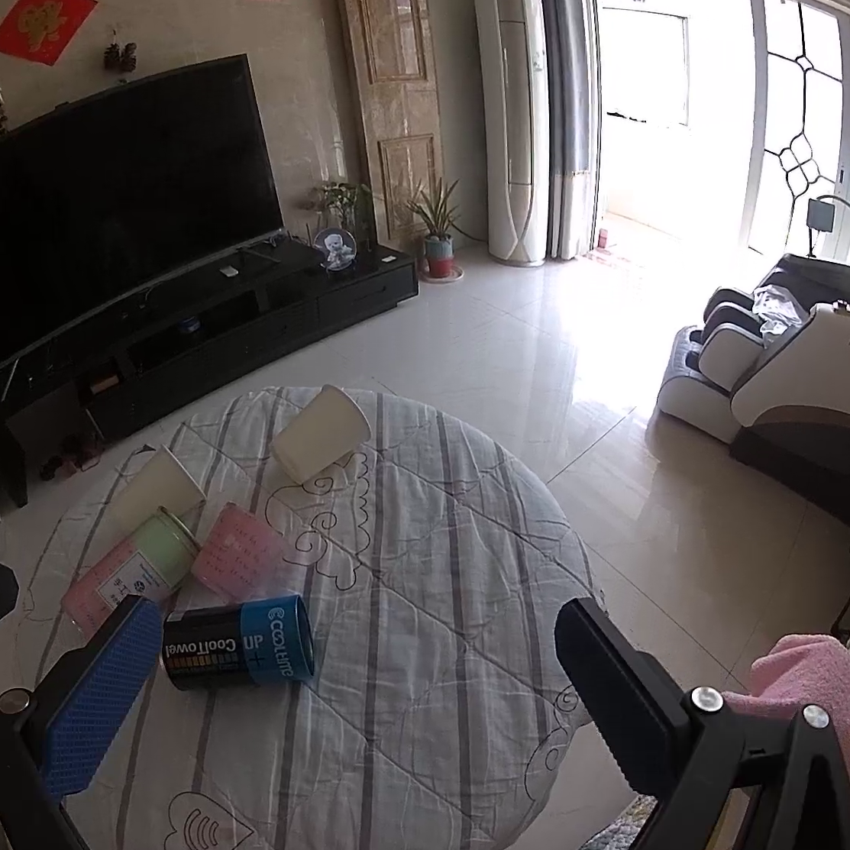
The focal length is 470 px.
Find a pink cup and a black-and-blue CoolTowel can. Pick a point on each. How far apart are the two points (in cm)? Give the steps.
Pink cup: at (243, 550), depth: about 37.5 cm
Black-and-blue CoolTowel can: at (260, 643), depth: about 30.9 cm
Difference across the image: about 6.1 cm
Depth difference = 37.5 - 30.9 = 6.6 cm
Straight-line distance = sqrt(difference across the image^2 + depth difference^2) = sqrt(6.1^2 + 6.6^2) = 9.0 cm
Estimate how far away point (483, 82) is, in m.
1.79
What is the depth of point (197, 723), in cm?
31.9
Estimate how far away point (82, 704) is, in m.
0.07
